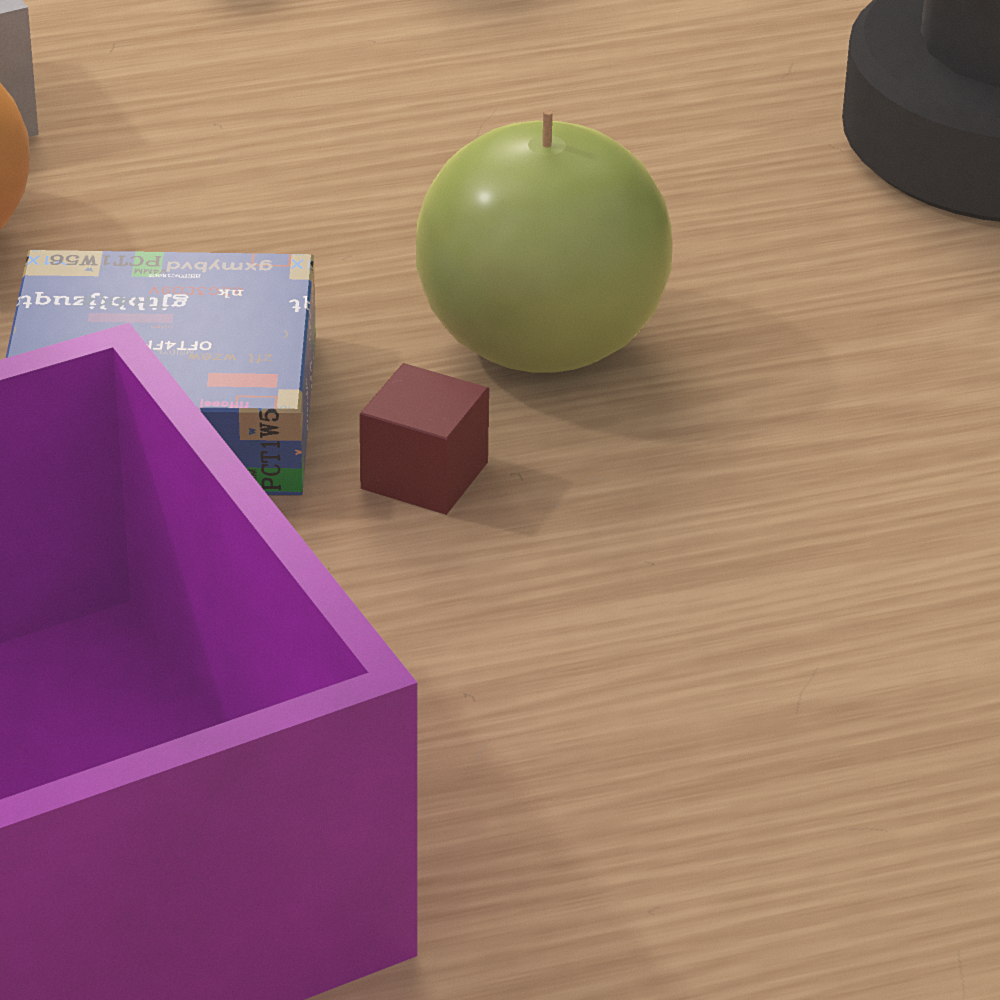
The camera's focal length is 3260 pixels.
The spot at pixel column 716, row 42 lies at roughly 1040 mm from the camera.
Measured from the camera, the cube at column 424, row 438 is 833 mm away.
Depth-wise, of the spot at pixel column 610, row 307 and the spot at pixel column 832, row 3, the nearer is the spot at pixel column 610, row 307.
